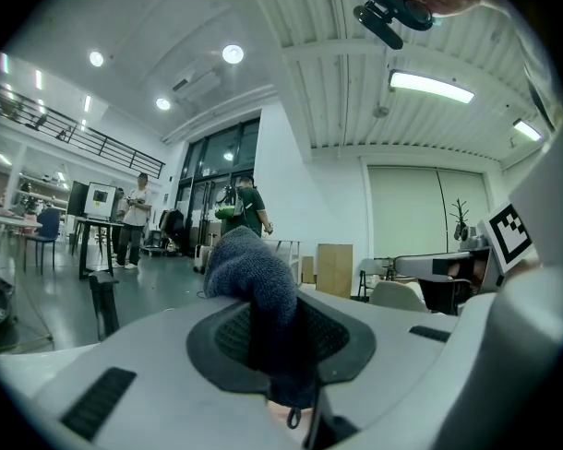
Distance of the spot at pixel (296, 244) from the lens? Tell me briefly.
Close to 7.8 ft.
Compute the depth of the spot at pixel (198, 260) in camera coordinates. Tell me briefly.
The spot at pixel (198, 260) sits about 7.9 ft away.
Tell me which of the spot at pixel (363, 221) and the spot at pixel (161, 203) is more distant from the lens. Tell me briefly.
The spot at pixel (161, 203) lies farther out.
Check: the spot at pixel (279, 198) nearer than 23 ft to camera?
yes
When you look at this photo, can you tell me which of the two, the spot at pixel (193, 233) or the spot at pixel (275, 124), is positioned farther away from the camera that took it? Tell me briefly.
The spot at pixel (193, 233) is deeper.
Tell me the distance between the spot at pixel (193, 233) and the spot at pixel (363, 221). Tell me briefly.
Looks like 14.7 ft.
How far does the spot at pixel (161, 203) sit from the spot at pixel (296, 244)? Tell me briefly.
Just about 17.0 ft.
